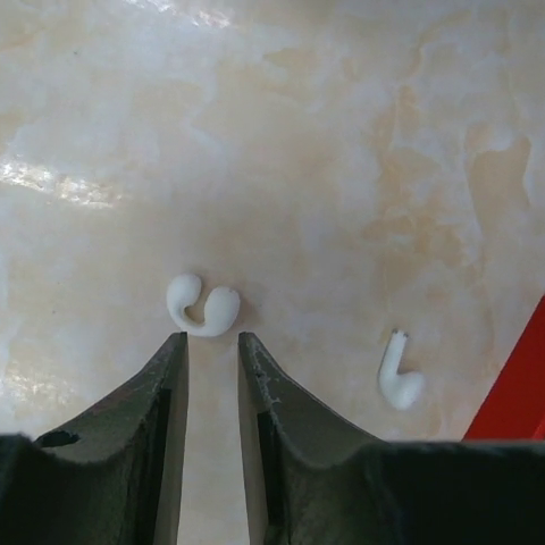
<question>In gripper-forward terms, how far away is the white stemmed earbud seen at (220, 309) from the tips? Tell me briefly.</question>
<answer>Around 31 millimeters forward.</answer>
